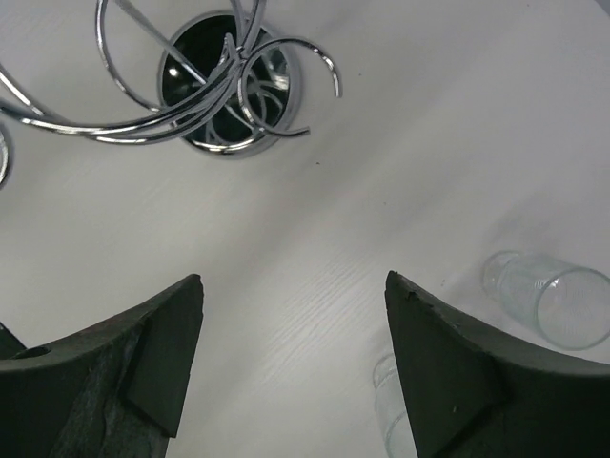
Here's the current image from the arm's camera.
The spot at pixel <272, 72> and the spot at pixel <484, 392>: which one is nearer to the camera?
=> The spot at pixel <484, 392>.
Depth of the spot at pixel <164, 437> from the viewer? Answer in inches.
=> About 4.2 inches.
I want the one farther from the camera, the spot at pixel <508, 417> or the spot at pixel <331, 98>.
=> The spot at pixel <331, 98>.
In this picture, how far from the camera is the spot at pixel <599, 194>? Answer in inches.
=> About 15.1 inches.
